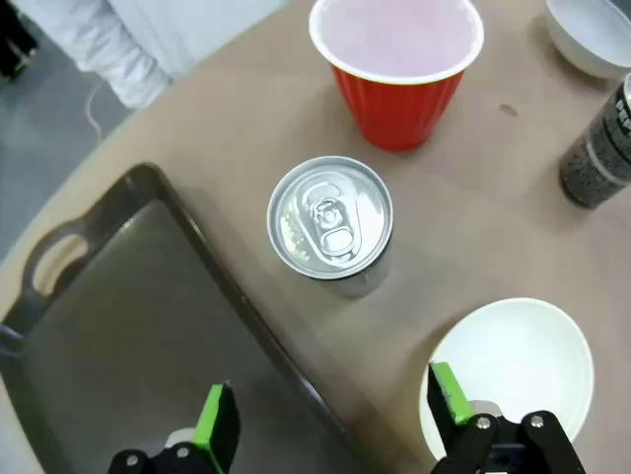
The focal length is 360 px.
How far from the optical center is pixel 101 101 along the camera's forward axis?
1305 mm

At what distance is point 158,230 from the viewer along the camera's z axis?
0.25 m

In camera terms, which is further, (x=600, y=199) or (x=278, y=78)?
(x=278, y=78)

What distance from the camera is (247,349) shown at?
0.22 m

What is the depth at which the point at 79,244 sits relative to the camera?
0.850ft

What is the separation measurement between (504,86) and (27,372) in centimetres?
52.3

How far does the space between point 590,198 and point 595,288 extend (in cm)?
7.9

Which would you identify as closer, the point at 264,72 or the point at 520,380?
the point at 520,380

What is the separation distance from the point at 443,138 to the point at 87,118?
154.8cm

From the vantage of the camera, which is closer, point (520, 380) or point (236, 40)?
point (520, 380)

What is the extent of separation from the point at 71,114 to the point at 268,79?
152.4 cm

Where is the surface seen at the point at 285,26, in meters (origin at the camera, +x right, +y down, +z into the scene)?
(-0.022, -0.213, 0.305)

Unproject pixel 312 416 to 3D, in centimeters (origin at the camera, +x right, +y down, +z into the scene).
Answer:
(0.3, 11.0, 21.3)

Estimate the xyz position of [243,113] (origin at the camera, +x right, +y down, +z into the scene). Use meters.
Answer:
(-0.055, -0.111, 0.285)

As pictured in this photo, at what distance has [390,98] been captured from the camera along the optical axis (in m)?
0.19

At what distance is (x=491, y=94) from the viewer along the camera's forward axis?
0.28m

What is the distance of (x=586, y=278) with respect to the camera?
235 millimetres

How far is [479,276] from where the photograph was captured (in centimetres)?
24.3

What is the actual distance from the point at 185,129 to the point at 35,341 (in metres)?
0.24

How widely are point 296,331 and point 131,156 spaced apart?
0.679 feet

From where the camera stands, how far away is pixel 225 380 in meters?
0.22
